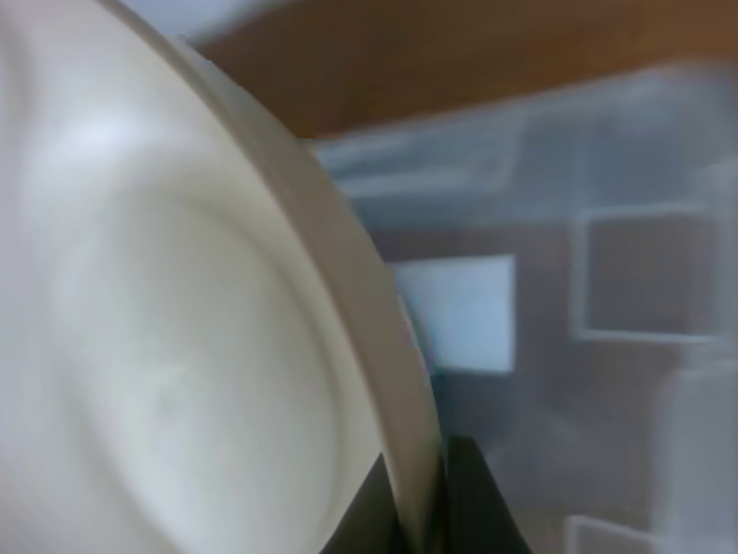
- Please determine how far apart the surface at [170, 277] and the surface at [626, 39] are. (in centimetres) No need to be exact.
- 28 centimetres
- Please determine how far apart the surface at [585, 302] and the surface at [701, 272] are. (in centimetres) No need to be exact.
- 6 centimetres
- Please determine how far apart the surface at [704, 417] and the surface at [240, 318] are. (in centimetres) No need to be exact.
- 24 centimetres
